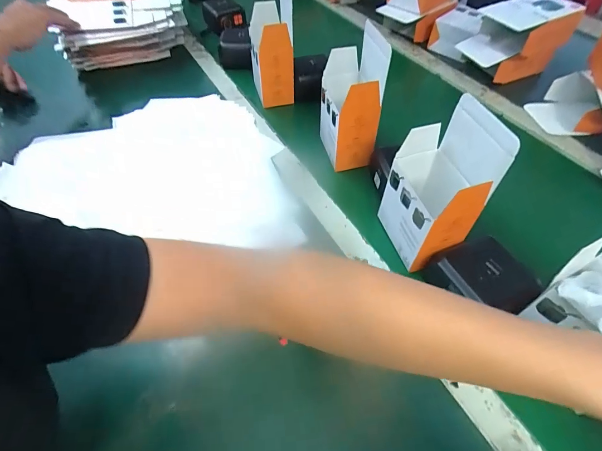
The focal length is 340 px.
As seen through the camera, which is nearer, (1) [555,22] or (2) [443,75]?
(1) [555,22]

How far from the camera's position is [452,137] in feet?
1.256

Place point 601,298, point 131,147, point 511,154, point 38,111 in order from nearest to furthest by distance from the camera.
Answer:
1. point 601,298
2. point 511,154
3. point 131,147
4. point 38,111

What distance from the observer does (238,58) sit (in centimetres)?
76.6

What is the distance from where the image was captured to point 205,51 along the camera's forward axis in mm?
806

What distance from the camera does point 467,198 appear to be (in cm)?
33.3

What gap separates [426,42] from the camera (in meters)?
0.789

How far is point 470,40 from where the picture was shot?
0.690 meters

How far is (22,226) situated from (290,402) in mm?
298

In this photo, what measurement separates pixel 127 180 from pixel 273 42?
37.4 cm

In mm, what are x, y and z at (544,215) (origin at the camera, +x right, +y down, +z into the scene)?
(586, -23, 808)

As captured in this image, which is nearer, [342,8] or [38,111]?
[38,111]

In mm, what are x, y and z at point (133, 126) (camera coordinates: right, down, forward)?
(-311, -184, 623)

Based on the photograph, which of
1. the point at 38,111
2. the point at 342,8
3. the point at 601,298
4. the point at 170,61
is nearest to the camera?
the point at 601,298

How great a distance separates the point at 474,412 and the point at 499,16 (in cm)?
65.6

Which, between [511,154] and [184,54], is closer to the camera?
[511,154]

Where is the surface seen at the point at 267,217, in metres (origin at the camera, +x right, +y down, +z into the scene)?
(-0.065, -0.016, 0.659)

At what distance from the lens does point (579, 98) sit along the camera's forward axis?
640mm

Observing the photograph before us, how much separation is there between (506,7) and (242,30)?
20.46 inches

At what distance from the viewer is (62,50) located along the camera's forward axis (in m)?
0.689

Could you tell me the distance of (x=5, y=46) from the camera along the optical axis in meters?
0.513

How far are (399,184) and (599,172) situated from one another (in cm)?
37.1

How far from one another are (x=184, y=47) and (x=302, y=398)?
80.4 centimetres
